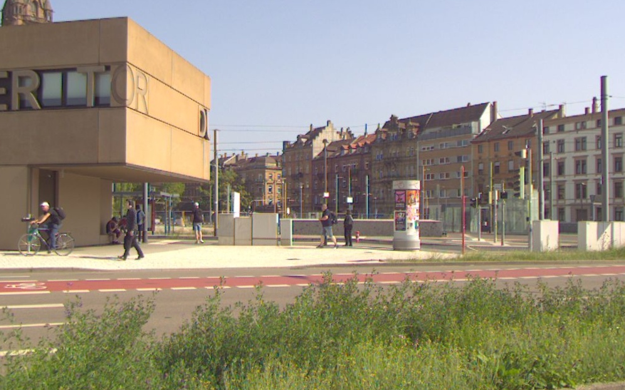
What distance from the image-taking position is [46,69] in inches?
804

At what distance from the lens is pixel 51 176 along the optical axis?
2186cm

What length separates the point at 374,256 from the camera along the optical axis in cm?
1992

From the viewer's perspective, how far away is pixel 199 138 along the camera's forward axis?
27380 mm

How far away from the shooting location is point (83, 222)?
78.6 ft

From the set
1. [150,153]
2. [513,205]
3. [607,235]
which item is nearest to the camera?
[150,153]

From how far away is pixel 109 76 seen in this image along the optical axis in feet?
64.9

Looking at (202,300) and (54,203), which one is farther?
(54,203)

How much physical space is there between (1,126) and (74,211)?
4.41 m

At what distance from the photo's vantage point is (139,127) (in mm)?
20971

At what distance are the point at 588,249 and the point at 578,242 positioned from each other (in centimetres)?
168

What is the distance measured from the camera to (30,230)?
1855 centimetres

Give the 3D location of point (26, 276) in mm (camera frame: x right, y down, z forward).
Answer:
(-5935, 1622, 12249)

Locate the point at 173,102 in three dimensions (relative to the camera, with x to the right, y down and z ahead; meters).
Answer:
(-5.60, -3.57, 24.31)

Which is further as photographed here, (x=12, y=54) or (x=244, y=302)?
(x=12, y=54)

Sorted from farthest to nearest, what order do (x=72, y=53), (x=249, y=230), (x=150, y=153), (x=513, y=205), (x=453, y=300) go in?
(x=513, y=205) > (x=249, y=230) > (x=150, y=153) > (x=72, y=53) > (x=453, y=300)

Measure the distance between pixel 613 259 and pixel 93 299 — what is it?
55.1 ft

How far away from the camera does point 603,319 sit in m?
5.89

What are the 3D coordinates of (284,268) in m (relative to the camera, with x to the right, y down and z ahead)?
(-0.74, 1.79, 15.46)

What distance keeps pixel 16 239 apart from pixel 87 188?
4711 mm

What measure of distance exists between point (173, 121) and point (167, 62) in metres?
2.28

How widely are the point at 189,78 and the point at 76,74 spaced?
21.6ft

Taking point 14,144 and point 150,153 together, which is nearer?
point 14,144
